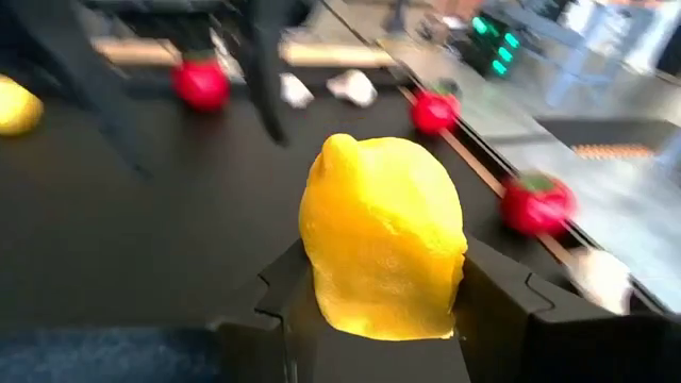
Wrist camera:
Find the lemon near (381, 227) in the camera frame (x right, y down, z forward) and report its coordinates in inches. (0.4, 0.3, 3.0)
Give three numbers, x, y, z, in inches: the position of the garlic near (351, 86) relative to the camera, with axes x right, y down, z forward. (0.8, -6.5, 21.8)
